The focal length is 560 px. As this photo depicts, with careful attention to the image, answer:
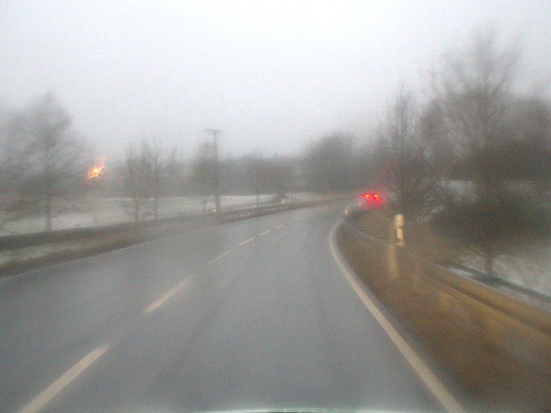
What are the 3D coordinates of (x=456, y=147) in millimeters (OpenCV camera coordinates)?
(6326, -1969, 19294)

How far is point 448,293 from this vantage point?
808 centimetres

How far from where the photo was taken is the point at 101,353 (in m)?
5.64

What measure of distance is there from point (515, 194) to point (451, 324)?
10.7 m

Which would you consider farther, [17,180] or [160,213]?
[160,213]

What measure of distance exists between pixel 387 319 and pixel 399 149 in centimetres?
2921

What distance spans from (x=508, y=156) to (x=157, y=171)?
23.9 metres

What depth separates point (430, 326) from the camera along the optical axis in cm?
722

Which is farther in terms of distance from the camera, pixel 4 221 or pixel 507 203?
pixel 4 221

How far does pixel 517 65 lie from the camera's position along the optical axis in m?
17.5

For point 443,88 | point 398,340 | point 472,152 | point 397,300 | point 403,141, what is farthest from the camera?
point 403,141

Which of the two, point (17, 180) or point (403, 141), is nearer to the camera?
point (17, 180)

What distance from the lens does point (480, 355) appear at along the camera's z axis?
608 centimetres

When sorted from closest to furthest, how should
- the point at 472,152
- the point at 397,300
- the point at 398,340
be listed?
the point at 398,340
the point at 397,300
the point at 472,152

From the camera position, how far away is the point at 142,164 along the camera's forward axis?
35.4 m

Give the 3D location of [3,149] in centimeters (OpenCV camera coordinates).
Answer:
(-1022, -204, 2109)

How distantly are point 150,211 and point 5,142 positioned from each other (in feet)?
50.0

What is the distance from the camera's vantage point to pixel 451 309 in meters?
8.34

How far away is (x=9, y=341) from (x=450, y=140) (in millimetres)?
15283

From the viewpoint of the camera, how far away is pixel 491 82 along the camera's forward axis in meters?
18.2

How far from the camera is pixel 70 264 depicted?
13.1 m

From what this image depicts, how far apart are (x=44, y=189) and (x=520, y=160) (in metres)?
16.9

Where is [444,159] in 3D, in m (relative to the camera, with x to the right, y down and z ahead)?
(5.95, -1.58, 19.51)
